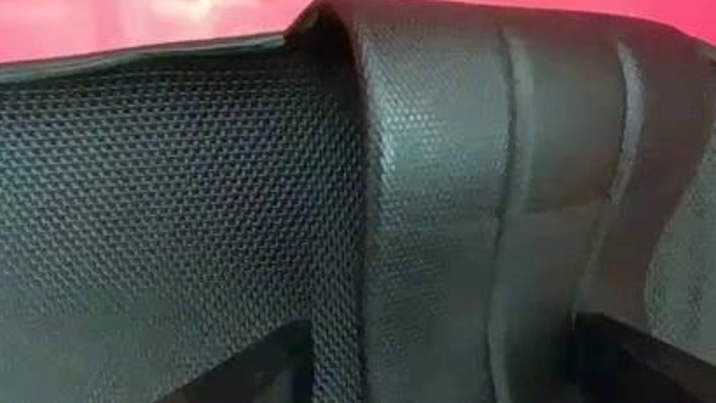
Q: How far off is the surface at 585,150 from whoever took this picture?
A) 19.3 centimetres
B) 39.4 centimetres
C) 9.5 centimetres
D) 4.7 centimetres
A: C
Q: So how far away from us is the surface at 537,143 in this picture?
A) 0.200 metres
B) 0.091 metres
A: B
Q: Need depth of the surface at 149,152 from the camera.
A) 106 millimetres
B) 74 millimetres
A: A
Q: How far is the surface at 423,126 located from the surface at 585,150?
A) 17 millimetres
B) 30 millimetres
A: B
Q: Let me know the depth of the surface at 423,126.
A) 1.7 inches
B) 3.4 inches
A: B
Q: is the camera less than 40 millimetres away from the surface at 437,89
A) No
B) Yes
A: A
